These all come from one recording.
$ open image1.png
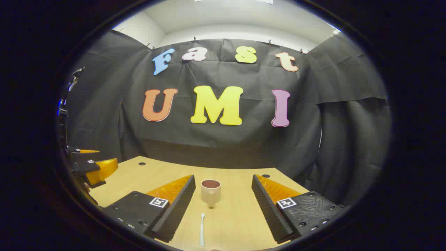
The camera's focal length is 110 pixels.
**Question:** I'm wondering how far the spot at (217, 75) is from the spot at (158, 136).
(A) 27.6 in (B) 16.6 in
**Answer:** A

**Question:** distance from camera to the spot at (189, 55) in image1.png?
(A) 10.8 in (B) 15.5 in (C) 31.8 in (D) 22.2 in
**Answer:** C

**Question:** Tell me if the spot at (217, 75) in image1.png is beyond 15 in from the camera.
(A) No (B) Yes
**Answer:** B

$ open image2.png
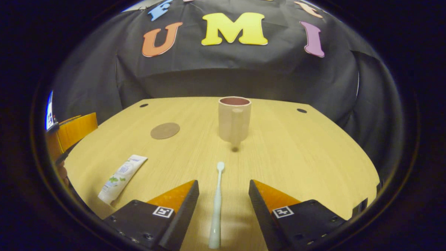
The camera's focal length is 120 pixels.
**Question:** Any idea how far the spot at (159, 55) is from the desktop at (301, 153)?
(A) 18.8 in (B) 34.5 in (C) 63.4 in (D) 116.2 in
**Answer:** B

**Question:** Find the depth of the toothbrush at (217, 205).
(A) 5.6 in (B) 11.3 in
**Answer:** A

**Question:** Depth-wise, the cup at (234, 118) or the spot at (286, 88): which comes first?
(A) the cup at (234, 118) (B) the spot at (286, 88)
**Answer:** A

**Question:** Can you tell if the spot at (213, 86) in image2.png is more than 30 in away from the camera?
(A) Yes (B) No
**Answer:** B

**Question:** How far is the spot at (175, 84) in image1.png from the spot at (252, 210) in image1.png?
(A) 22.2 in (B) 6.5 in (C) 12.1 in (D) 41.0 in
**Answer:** D

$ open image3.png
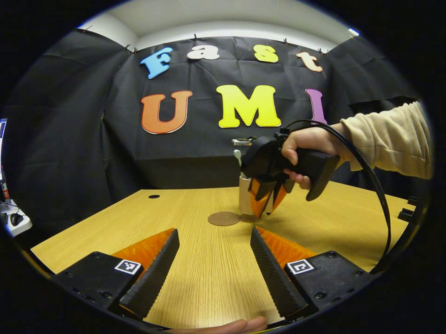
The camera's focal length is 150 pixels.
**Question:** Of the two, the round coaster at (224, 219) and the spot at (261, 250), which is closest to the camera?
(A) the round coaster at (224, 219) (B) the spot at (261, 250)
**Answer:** B

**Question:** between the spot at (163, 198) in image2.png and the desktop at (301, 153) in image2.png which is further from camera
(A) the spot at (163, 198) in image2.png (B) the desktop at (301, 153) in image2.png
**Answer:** B

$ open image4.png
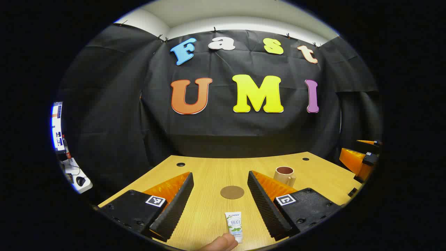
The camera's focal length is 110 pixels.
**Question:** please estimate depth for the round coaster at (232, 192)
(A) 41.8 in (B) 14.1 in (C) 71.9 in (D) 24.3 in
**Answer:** B

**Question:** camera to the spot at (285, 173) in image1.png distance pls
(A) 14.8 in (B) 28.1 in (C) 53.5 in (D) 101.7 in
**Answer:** B

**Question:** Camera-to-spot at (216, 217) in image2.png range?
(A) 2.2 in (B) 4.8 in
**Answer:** B

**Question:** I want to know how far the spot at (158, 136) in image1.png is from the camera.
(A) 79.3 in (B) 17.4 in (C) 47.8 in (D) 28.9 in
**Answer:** D

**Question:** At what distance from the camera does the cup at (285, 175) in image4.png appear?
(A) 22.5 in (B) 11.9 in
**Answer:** B

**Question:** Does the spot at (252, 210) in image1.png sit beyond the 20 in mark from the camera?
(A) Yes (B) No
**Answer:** B

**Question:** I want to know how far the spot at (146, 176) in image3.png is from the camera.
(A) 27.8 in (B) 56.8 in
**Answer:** A

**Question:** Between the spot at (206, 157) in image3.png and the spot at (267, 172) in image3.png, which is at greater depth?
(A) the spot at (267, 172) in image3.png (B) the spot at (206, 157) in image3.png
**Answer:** B

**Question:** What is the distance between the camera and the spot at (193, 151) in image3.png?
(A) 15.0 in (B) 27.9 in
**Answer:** B

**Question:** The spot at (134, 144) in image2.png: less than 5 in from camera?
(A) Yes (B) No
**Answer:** B

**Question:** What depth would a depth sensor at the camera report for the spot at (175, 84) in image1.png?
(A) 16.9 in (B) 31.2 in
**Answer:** B

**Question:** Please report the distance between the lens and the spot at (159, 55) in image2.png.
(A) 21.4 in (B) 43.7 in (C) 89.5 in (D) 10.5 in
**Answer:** A

